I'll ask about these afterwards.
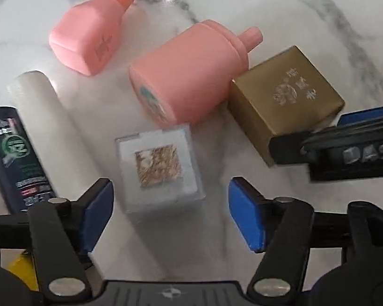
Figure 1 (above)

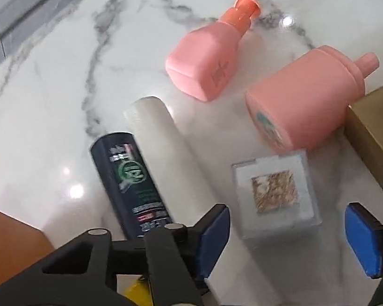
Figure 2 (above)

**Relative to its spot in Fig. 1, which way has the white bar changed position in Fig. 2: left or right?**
right

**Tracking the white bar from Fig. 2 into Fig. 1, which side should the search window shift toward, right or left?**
left

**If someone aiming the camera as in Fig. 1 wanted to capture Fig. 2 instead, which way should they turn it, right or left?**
left

